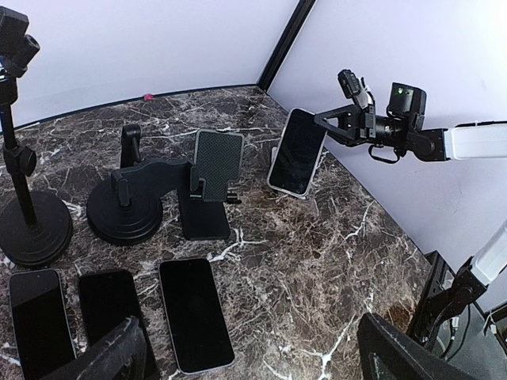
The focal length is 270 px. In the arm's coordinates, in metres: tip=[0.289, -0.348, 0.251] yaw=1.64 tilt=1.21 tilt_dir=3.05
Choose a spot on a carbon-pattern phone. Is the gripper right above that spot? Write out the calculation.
Carbon-pattern phone: at (297, 154)
Going straight down, the gripper lands at: (170, 371)
Gap right in the image ≈ 0.153 m
Gap up in the image ≈ 0.341 m
Image right, in the arm's axes = (cos(yaw), sin(yaw)) = (cos(1.64), sin(1.64)) = (-0.069, 0.998)
Image up, in the arm's axes = (-sin(yaw), cos(yaw)) = (-0.998, -0.069)
Move = gap right × image right + gap up × image up = 0.153 × (-0.069, 0.998) + 0.341 × (-0.998, -0.069) = (-0.351, 0.129) m
New position = tip + move = (0.289, -0.348) + (-0.351, 0.129) = (-0.062, -0.219) m
Distance to move = √((-0.351)² + 0.129²) = 0.374 m
Lined up (within 0.02 m)? 0.374 ≥ 0.02, so no
